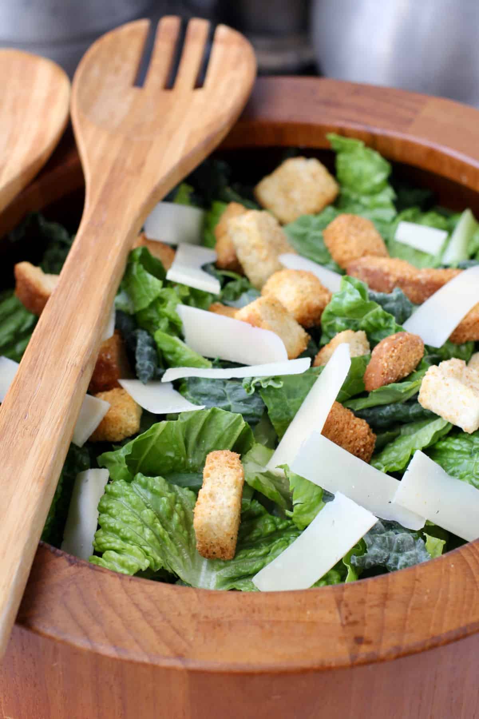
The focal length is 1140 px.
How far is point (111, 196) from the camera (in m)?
0.432
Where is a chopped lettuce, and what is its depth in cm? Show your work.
Position in the image: (179, 446)
Edge pixels: (99, 465), (248, 426)
Span in the image = sqrt((248 - 99)^2 + (465 - 426)^2) = 154 px
Physical span ≈ 5.2 cm
Distance from the camera = focal length * physical span / span in the image = 1140 * 5.2 / 154 = 38.5 cm
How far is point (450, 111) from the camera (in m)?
0.479
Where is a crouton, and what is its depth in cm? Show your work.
Position in the image: (399, 276)
Edge pixels: (346, 269), (445, 283)
Span in the image = sqrt((445 - 346)^2 + (283 - 269)^2) = 100 px
Physical span ≈ 3.8 cm
Distance from the camera = focal length * physical span / span in the image = 1140 * 3.8 / 100 = 43.3 cm
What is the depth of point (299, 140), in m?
0.495
